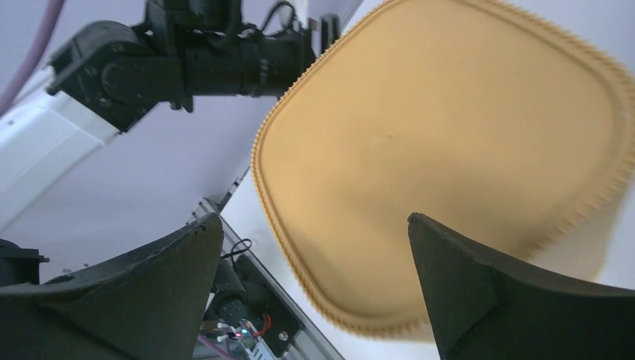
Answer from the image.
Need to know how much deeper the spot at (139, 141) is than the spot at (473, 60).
The gap is 42.5 cm.
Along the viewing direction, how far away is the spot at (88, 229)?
That's 63.3 cm.
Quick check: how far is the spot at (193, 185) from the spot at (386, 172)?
About 63.7 cm, straight-line.
